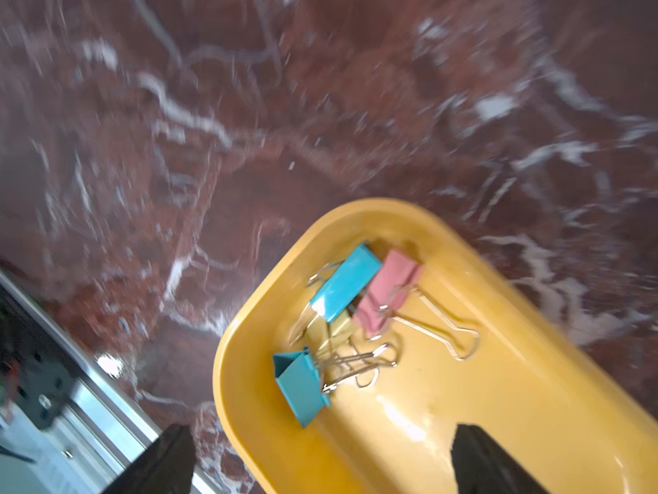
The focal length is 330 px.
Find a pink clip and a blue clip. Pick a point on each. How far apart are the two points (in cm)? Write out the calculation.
Pink clip: at (398, 275), depth: about 20.1 cm
Blue clip: at (359, 268), depth: about 21.1 cm
Difference across the image: about 2.3 cm
Depth difference = 21.1 - 20.1 = 1.0 cm
Distance = sqrt(difference across the image^2 + depth difference^2) = sqrt(2.3^2 + 1.0^2) = 2.5 cm
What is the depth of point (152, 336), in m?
0.293
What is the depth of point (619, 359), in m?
0.192
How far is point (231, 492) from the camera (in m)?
0.266
